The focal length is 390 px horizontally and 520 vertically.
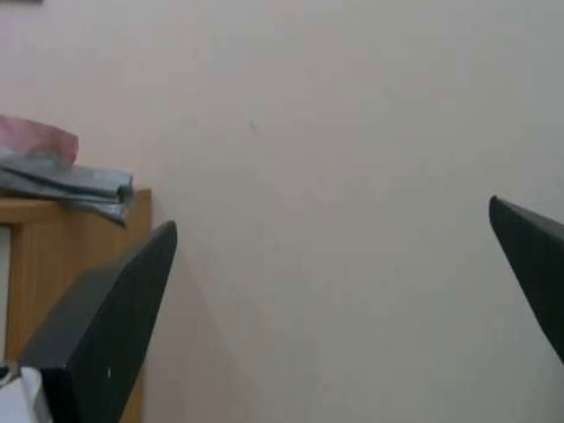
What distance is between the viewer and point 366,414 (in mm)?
726

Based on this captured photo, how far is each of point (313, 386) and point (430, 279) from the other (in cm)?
26.0

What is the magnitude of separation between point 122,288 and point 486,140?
714 millimetres

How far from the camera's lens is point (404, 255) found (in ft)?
2.29

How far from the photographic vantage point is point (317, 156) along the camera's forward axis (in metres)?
0.70

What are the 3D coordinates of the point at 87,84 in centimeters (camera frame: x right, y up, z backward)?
(-35.1, 17.2, -71.4)

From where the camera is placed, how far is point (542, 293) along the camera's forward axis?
9.6cm

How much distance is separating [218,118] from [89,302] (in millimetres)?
633

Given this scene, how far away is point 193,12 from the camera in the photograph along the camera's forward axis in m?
0.69

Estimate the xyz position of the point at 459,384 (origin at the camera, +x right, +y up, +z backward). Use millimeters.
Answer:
(328, -239, -711)

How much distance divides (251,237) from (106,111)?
31.3 cm

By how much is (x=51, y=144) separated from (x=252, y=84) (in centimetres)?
34.5

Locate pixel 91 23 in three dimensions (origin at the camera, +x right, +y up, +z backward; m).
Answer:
(-0.343, 0.254, -0.706)

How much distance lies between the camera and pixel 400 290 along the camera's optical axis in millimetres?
704

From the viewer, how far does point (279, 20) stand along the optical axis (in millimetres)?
684

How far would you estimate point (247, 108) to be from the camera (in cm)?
69.8

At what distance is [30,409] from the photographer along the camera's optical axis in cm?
7.0

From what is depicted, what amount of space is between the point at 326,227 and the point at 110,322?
0.62 meters
